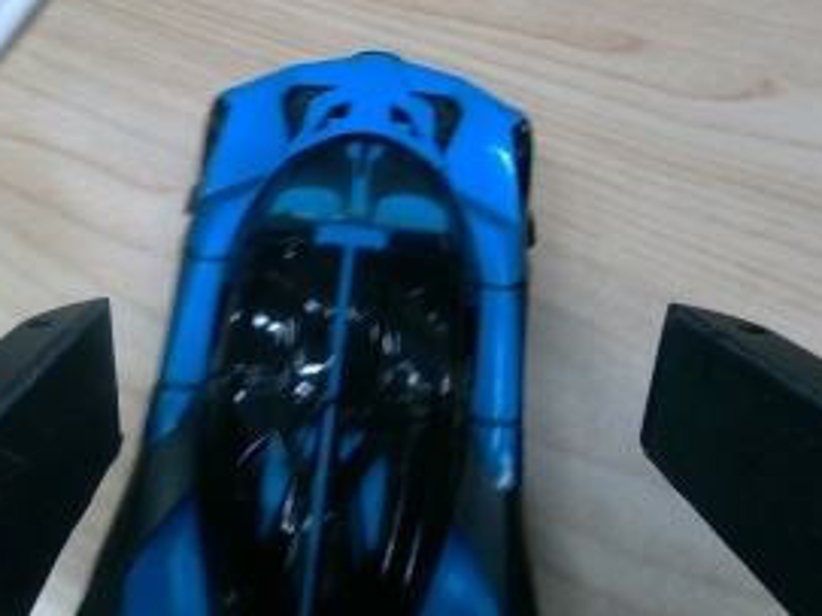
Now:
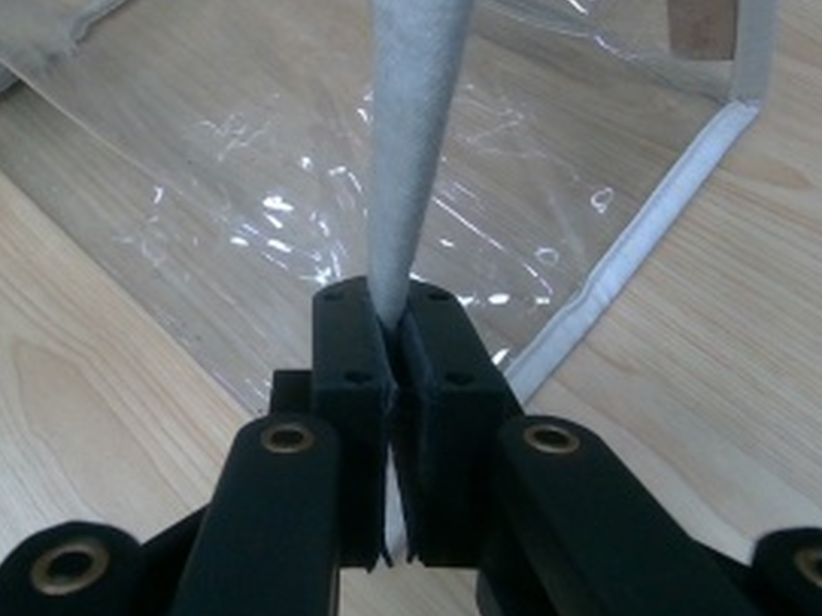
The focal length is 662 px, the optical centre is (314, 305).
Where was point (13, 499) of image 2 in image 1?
out of view
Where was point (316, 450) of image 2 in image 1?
on the gripper
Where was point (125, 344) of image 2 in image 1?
out of view
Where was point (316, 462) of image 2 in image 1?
on the gripper
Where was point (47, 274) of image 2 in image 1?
out of view
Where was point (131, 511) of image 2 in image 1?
out of view
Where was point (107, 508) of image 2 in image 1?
out of view
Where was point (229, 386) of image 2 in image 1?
out of view
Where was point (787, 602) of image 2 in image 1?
on the gripper
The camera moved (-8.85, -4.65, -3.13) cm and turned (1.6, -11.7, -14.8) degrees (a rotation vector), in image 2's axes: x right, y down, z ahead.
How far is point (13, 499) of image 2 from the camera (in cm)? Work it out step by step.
Match in image 1: out of view, so can't triangulate
Depth by eye ≈ 19.5 cm
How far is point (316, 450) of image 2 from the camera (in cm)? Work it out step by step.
Match in image 1: it moves with the camera, so can't triangulate
Depth by eye ≈ 7.2 cm
